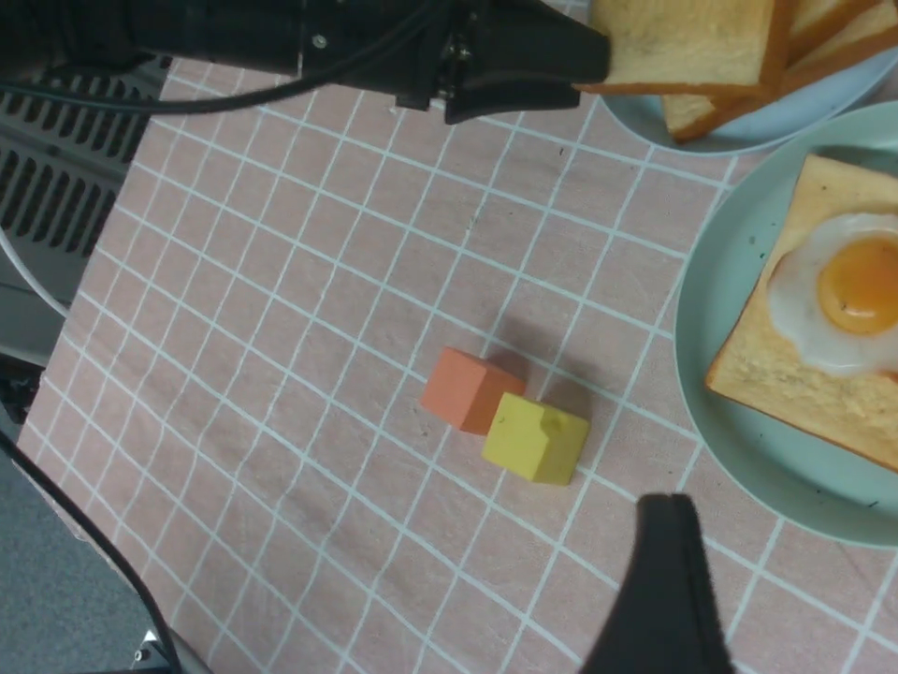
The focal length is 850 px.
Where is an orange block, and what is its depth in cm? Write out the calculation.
Pixel: (469, 385)
Opposite edges: (455, 426), (487, 362)
Apparent size = √((487 − 455)² + (426 − 362)²) = 72 px
Actual size ≈ 3.6 cm
Distance = focal length × actual size / apparent size = 850 × 3.6 / 72 = 42.5 cm
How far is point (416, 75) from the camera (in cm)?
36.9
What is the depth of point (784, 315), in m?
0.36
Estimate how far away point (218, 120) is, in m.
0.68
